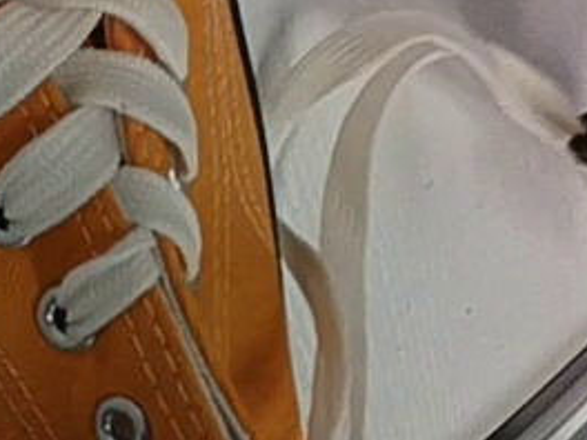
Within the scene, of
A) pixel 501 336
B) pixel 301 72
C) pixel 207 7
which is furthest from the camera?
pixel 501 336

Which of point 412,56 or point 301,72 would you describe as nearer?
point 301,72

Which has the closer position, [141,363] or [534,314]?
[141,363]

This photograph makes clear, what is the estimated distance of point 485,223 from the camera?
23.3 cm

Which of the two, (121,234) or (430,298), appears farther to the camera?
(430,298)

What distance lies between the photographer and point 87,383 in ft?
0.325

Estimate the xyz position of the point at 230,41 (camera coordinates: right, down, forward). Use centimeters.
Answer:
(-1.0, -3.1, 13.0)

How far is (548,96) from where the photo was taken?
0.228 m

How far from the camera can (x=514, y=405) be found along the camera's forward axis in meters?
0.255

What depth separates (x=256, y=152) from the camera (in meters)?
0.136

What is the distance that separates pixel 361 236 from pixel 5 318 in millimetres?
116

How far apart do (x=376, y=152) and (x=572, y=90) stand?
0.328ft

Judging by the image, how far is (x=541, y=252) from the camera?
0.253 metres

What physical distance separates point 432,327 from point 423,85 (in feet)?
0.230

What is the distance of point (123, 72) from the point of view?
0.347 feet

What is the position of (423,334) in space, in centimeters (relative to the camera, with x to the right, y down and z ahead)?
(3.9, 3.3, 22.0)

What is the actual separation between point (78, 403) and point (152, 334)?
0.048ft

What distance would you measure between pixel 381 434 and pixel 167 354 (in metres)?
0.132

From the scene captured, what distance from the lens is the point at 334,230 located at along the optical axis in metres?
0.194

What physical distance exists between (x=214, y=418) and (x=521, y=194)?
0.565ft

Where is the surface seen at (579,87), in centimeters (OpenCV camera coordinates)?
(10.4, -4.8, 26.0)

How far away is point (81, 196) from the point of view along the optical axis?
100 mm

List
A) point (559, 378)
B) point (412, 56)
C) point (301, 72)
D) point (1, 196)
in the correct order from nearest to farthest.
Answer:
point (1, 196)
point (301, 72)
point (412, 56)
point (559, 378)
